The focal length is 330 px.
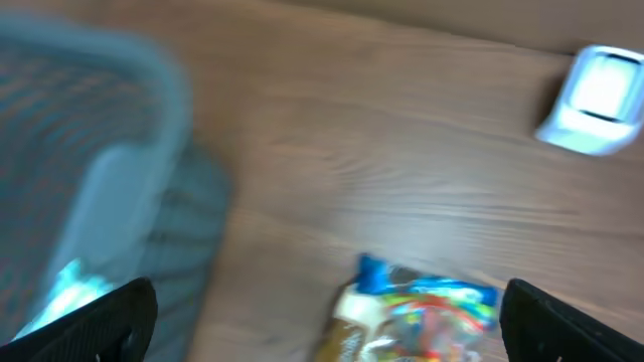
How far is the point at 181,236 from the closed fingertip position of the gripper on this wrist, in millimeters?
291

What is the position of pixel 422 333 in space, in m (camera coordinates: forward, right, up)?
(0.412, 0.125, -0.192)

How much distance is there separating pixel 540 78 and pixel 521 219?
23.6cm

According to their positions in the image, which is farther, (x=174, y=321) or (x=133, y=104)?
(x=174, y=321)

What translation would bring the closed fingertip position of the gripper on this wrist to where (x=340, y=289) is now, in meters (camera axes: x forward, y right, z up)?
(0.377, 0.026, -0.121)

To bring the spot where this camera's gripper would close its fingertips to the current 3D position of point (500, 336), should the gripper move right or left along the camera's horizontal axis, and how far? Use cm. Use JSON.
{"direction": "right", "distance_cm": 4.8}

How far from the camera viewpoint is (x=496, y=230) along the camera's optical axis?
47.7 cm

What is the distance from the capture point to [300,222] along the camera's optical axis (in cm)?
49.6

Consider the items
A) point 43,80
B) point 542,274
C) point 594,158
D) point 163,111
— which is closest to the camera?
point 163,111

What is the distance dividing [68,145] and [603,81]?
0.735 metres

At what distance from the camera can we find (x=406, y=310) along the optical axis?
42.0cm

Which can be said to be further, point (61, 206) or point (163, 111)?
point (61, 206)

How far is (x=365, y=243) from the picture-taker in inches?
19.03

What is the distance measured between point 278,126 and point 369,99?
0.156 meters

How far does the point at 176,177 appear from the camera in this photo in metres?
0.295

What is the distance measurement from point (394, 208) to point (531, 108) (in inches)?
10.82

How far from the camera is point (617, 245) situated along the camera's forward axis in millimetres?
464

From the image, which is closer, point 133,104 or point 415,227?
point 133,104

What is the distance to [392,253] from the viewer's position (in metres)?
0.478

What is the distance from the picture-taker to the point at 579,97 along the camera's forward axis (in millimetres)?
442

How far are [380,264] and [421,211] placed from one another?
0.106 meters

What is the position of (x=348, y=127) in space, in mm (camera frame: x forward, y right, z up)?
(525, 41, 88)

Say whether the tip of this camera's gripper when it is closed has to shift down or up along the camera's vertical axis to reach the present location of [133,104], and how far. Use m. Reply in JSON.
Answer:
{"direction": "up", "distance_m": 0.117}

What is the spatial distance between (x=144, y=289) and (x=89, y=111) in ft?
1.371

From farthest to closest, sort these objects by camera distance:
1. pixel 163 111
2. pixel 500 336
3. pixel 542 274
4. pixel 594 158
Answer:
pixel 594 158
pixel 542 274
pixel 163 111
pixel 500 336

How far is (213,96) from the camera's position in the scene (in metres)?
0.550

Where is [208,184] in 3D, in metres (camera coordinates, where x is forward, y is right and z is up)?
(0.379, -0.133, -0.003)
